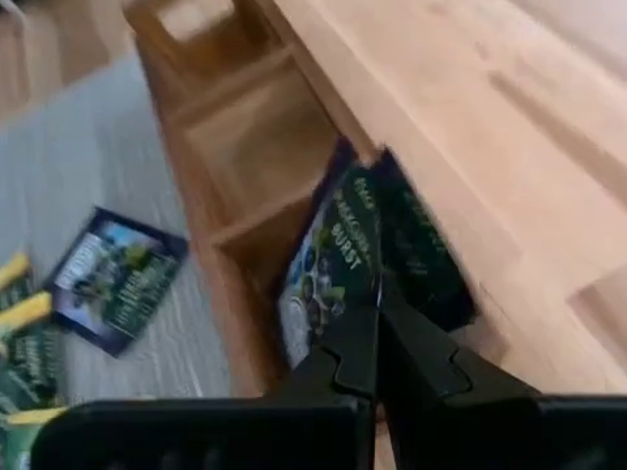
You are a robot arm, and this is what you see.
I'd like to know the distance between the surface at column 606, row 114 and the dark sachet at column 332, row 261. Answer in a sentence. The distance from the surface at column 606, row 114 to the dark sachet at column 332, row 261 is 0.151 meters.
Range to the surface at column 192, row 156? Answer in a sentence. Relative to the camera, the surface at column 192, row 156 sits at a depth of 0.199 meters.
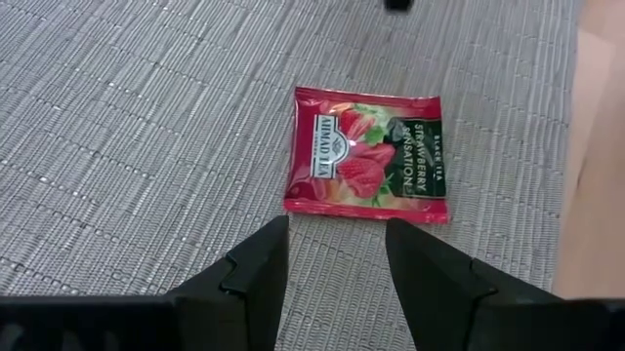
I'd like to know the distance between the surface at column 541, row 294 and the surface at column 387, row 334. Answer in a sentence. The distance from the surface at column 541, row 294 to the surface at column 387, row 334 is 0.091 meters.
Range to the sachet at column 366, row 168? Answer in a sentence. Relative to the camera, the sachet at column 366, row 168 sits at a depth of 0.159 meters.
